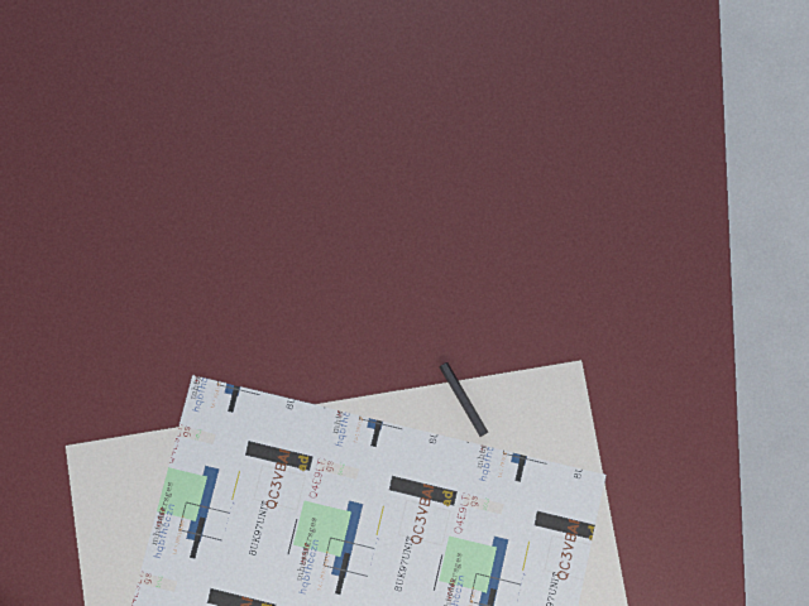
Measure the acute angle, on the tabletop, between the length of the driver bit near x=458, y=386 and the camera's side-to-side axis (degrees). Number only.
60
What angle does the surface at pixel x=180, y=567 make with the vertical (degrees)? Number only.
90
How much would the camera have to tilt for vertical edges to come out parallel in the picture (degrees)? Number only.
82
